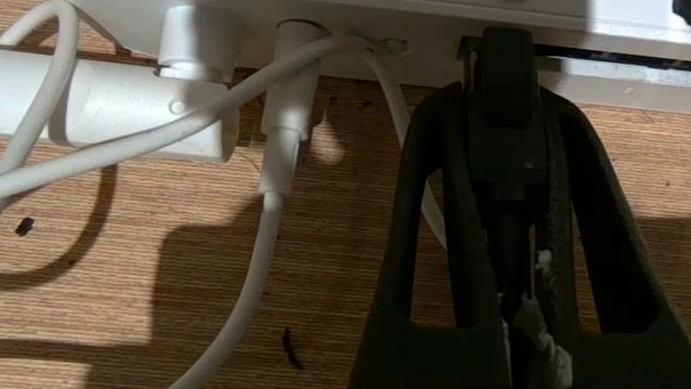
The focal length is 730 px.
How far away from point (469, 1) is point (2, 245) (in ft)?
0.316

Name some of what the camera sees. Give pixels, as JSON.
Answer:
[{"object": "ethernet cable", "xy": [277, 163]}]

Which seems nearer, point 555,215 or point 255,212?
point 555,215

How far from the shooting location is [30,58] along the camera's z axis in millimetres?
123

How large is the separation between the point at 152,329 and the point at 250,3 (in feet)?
0.202

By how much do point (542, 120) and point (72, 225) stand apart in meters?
0.090

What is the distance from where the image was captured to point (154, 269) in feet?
0.461

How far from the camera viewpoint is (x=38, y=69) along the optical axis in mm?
122

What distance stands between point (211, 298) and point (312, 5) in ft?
0.188

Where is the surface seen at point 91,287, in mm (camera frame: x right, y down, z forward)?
(-46, 17, 140)

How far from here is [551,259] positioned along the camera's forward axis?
0.092 metres

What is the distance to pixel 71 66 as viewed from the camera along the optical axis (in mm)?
120

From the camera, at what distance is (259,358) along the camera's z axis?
13.6 centimetres

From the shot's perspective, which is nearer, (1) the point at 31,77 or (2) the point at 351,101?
(1) the point at 31,77

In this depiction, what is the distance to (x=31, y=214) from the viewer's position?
0.144m

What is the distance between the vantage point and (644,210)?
0.447 feet

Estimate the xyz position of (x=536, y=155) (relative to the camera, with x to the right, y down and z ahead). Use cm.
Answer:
(2.7, -0.6, 10.1)

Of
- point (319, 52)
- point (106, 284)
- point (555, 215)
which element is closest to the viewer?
point (555, 215)
